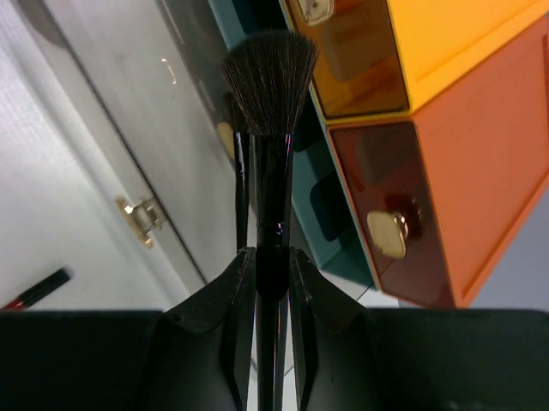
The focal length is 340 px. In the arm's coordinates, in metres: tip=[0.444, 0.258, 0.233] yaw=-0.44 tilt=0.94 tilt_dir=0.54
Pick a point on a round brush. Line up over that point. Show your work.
Round brush: at (270, 77)
Where the gripper would land: (135, 204)
Offset right in the picture ≈ -0.006 m (as if seen from straight overhead; perspective puts the point's pixel right of the landing spot)
Offset up in the picture ≈ 0.071 m
Picture right, in the arm's axes = (cos(yaw), sin(yaw)) = (cos(-0.44), sin(-0.44)) = (0.905, -0.426)
Picture up, in the arm's axes = (-sin(yaw), cos(yaw)) = (0.426, 0.905)
Move = offset right · picture right + offset up · picture up = -0.006 · (0.905, -0.426) + 0.071 · (0.426, 0.905) = (0.025, 0.067) m
New position = tip + move = (0.444, 0.258) + (0.025, 0.067) = (0.469, 0.325) m
Length of the move = √(0.025² + 0.067²) = 0.072 m
Lined up to begin with (within 0.02 m)? 0.072 ≥ 0.02, so no
